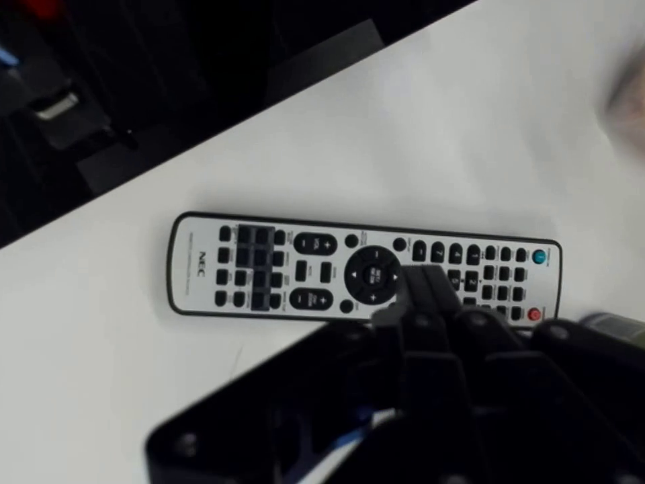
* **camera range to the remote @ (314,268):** 25.5 cm
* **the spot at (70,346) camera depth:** 25.5 cm
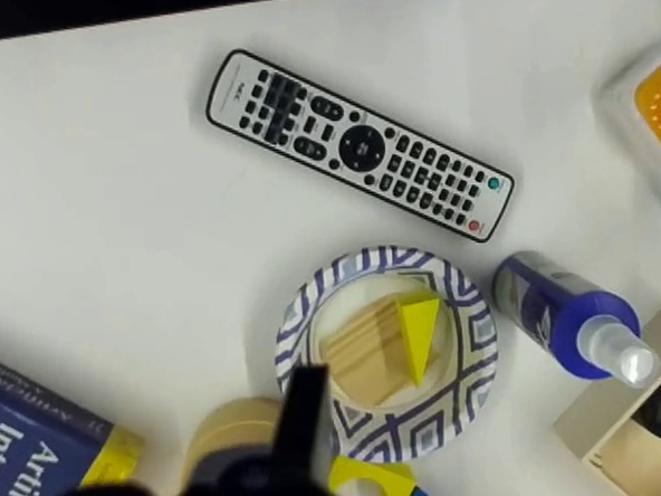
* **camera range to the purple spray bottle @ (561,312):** 45.7 cm
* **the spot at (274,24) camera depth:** 54.8 cm
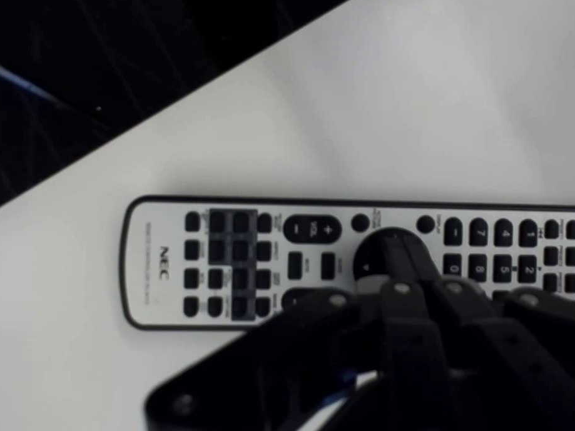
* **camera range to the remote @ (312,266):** 18.0 cm
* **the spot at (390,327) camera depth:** 10.0 cm
